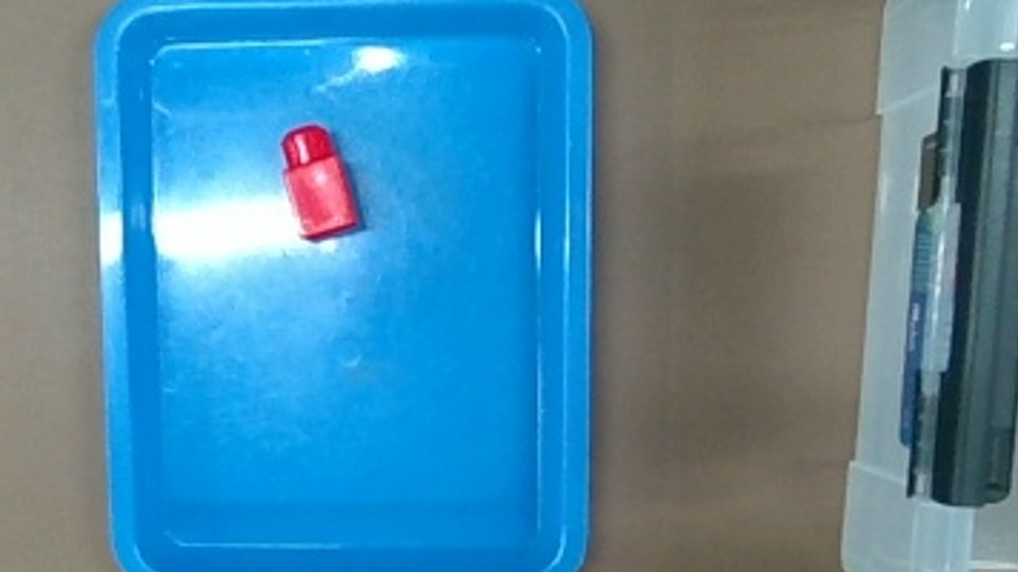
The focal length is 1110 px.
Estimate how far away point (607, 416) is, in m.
0.629
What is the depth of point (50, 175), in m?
0.626
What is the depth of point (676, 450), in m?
0.629
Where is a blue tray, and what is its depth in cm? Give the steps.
Location: (353, 413)
Opposite edges: (104, 288), (587, 288)
Apparent size = 587 - 104 = 483 px
Actual size: about 26.4 cm
Depth = focal length * actual size / apparent size = 1110 * 26.4 / 483 = 60.7 cm
